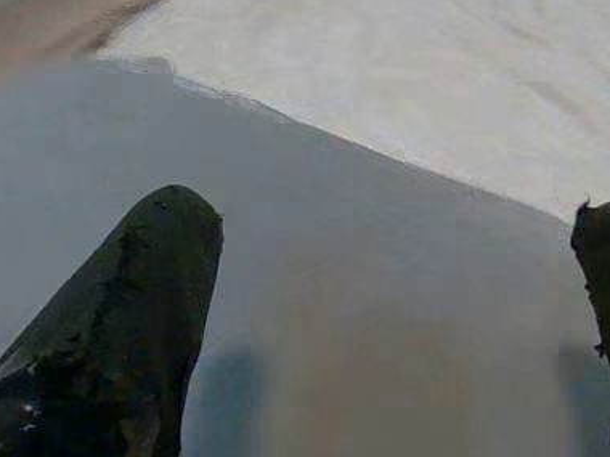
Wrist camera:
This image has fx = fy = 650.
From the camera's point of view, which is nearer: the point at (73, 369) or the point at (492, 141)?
Between the point at (73, 369) and the point at (492, 141), the one more in the foreground is the point at (73, 369).

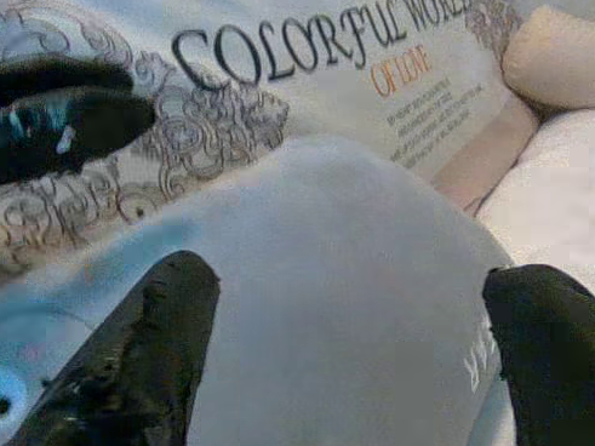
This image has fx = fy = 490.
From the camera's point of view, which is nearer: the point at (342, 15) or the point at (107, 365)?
Between the point at (342, 15) and the point at (107, 365), the one more in the foreground is the point at (107, 365).

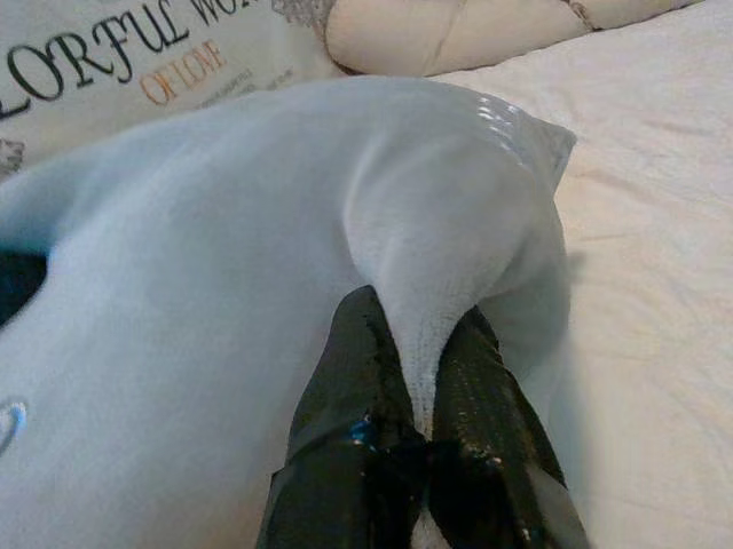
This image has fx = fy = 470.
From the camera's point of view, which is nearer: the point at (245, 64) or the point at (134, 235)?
Between the point at (245, 64) and the point at (134, 235), the one more in the foreground is the point at (134, 235).

